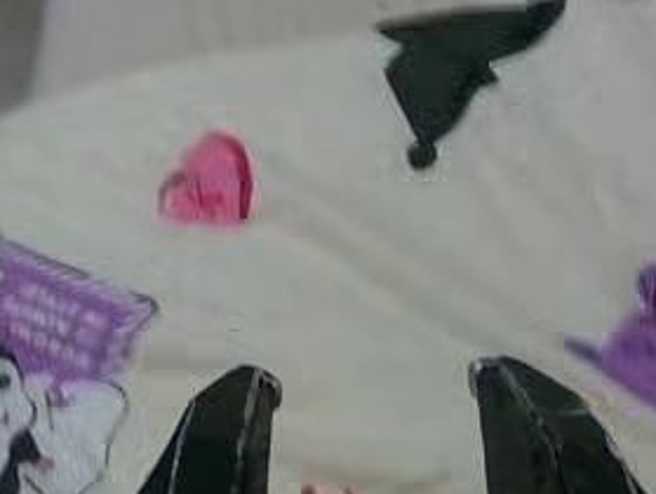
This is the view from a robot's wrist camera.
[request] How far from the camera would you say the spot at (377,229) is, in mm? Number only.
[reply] 563
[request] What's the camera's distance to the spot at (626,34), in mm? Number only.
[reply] 623
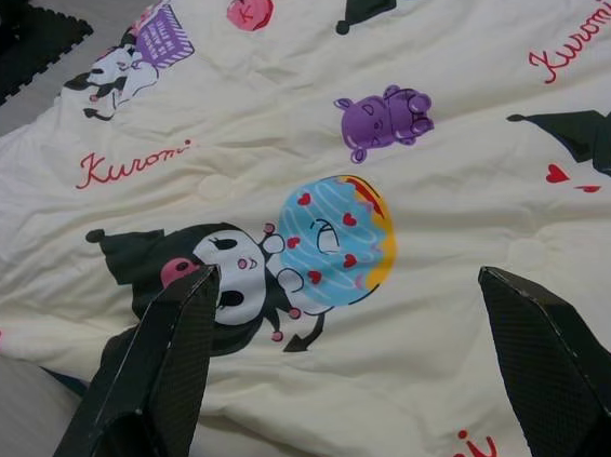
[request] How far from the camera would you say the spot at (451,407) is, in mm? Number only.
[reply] 339
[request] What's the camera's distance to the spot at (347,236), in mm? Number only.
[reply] 425
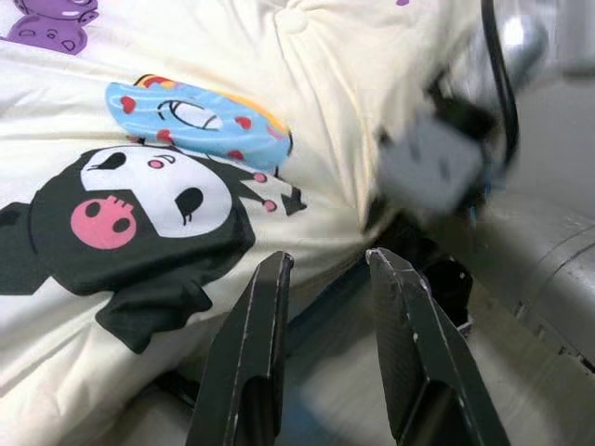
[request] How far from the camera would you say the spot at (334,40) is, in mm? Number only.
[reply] 422
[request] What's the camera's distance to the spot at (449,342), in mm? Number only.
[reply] 73
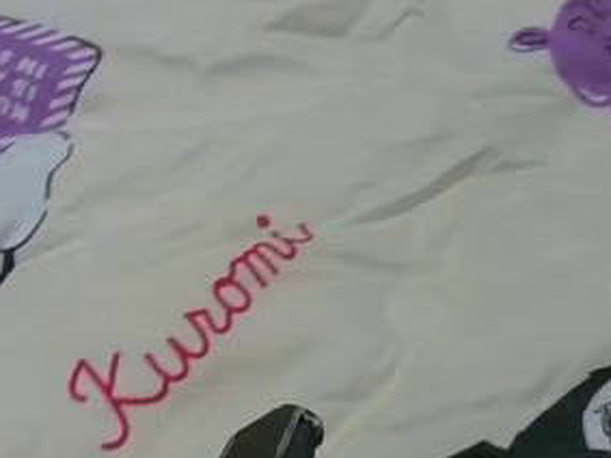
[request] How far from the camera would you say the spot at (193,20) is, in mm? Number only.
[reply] 510
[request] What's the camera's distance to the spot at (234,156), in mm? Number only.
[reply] 455
